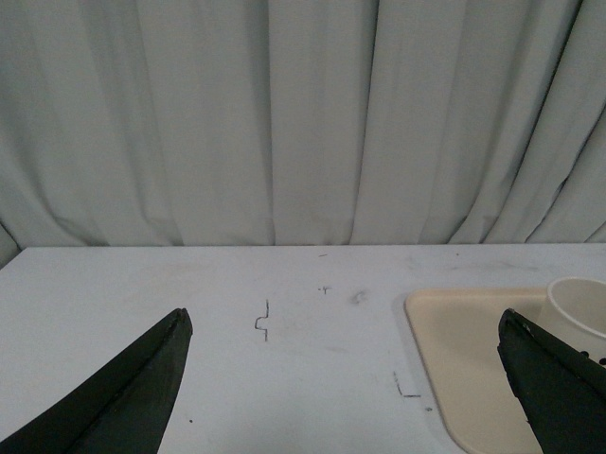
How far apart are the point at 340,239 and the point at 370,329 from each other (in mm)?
177

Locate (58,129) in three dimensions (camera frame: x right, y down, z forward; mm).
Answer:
(-302, -128, 462)

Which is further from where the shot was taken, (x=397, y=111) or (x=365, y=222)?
(x=365, y=222)

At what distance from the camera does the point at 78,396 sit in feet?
0.22

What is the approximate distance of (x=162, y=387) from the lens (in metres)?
0.08

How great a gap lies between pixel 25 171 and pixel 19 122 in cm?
6.8

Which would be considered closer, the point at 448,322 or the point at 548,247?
the point at 448,322

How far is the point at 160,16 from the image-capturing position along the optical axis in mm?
391

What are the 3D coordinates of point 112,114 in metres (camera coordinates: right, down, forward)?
(-0.228, -0.141, 0.449)

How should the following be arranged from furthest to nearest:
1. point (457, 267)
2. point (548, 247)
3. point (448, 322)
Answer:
1. point (548, 247)
2. point (457, 267)
3. point (448, 322)

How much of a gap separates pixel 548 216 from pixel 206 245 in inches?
20.76

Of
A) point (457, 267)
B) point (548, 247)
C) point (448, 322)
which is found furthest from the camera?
point (548, 247)

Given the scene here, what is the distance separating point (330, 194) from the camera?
0.53m

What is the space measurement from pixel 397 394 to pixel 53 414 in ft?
1.17

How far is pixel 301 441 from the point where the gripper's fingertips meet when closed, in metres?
0.28

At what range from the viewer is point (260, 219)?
55.3 centimetres

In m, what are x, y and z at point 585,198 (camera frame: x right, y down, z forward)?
(0.417, -0.051, 0.552)

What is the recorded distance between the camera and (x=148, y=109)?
456 mm

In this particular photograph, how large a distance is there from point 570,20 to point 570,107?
0.323 feet

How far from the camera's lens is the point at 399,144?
482mm

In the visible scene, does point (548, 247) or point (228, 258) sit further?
point (548, 247)

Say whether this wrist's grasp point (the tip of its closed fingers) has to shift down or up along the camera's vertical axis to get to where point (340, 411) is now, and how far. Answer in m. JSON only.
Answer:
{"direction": "down", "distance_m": 0.147}

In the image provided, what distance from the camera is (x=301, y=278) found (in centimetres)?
52.7

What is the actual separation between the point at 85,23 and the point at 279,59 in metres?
0.20

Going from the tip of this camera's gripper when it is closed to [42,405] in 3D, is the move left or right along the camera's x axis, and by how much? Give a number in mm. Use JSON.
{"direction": "left", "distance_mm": 257}

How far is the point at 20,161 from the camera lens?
19.15 inches

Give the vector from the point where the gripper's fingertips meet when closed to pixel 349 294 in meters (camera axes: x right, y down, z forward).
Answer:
(0.053, 0.060, 0.397)
